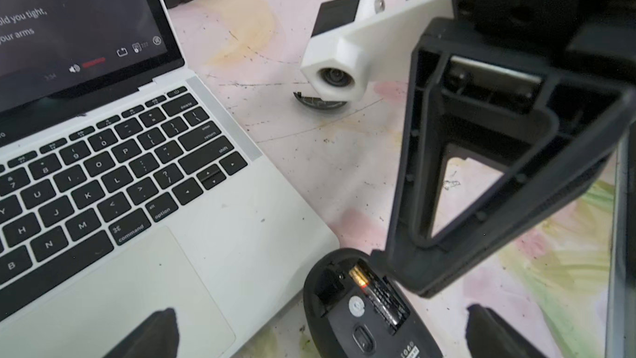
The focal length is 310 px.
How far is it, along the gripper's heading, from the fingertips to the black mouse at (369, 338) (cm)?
4.7
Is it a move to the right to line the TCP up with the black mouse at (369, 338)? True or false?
True
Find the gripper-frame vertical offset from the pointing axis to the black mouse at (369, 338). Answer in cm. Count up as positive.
-7.5
